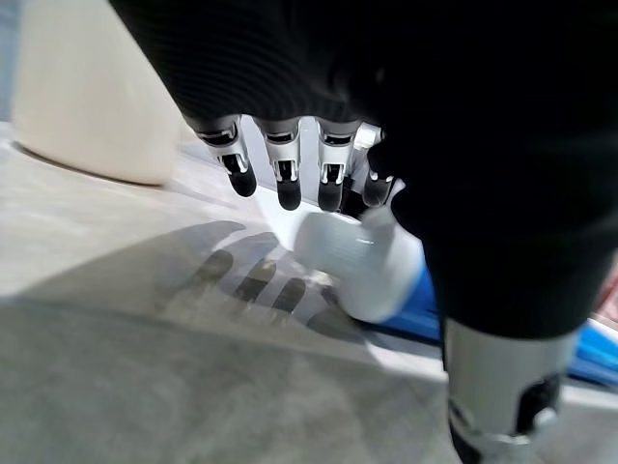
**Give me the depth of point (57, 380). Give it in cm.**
Estimated at 7.8 cm.

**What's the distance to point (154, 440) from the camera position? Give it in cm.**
Depth: 7.8 cm.

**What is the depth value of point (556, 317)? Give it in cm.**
5.3 cm.

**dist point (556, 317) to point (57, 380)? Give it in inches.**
It's about 4.5 in.

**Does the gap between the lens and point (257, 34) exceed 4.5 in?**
no

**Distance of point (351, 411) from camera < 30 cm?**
yes

